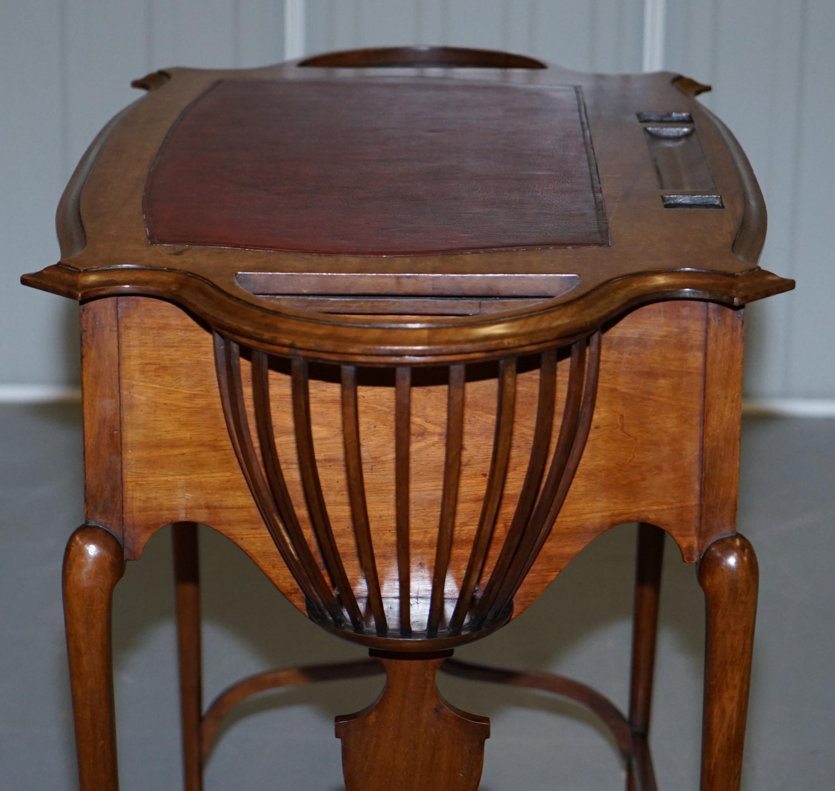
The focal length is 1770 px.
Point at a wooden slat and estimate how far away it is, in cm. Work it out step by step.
Position in the image: (569, 462)
Edge pixels: (507, 602), (599, 334)
Apparent size = √((599 - 507)² + (602 - 334)²) = 283 px
Physical size ≈ 18.0 cm
Distance = focal length · physical size / apparent size = 1770 · 18.0 / 283 = 112.6 cm
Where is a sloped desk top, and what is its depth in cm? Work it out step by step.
Position in the image: (414, 200)
Edge pixels: (63, 206), (759, 200)
Apparent size = √((759 - 63)² + (206 - 200)²) = 696 px
Physical size ≈ 47.5 cm
Distance = focal length · physical size / apparent size = 1770 · 47.5 / 696 = 120.8 cm
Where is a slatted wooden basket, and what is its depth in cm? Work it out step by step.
Position in the image: (408, 482)
Edge pixels: (245, 475), (569, 482)
Apparent size = √((569 - 245)² + (482 - 475)²) = 324 px
Physical size ≈ 20.7 cm
Distance = focal length · physical size / apparent size = 1770 · 20.7 / 324 = 113.1 cm
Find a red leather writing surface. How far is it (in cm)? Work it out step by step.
Position in the image: (378, 168)
Edge pixels: (151, 171), (595, 168)
Apparent size = √((595 - 151)² + (171 - 168)²) = 444 px
Physical size ≈ 32.1 cm
Distance = focal length · physical size / apparent size = 1770 · 32.1 / 444 = 128.0 cm
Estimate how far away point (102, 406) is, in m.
1.129
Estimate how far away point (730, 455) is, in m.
1.134
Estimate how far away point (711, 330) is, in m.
1.117
